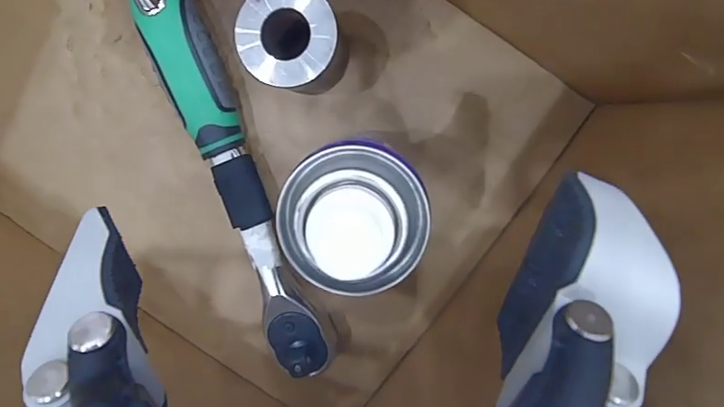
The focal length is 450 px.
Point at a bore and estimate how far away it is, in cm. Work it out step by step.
Location: (285, 39)
Endpoints: (285, 8), (285, 60)
Apparent size = 60 - 8 = 52 px
True size ≈ 2.0 cm
Distance = focal length · true size / apparent size = 450 · 2.0 / 52 = 17.3 cm
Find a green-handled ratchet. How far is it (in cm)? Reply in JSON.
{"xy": [193, 65], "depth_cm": 19.5}
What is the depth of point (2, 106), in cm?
23.1
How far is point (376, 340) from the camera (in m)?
0.229
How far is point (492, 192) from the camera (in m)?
0.211
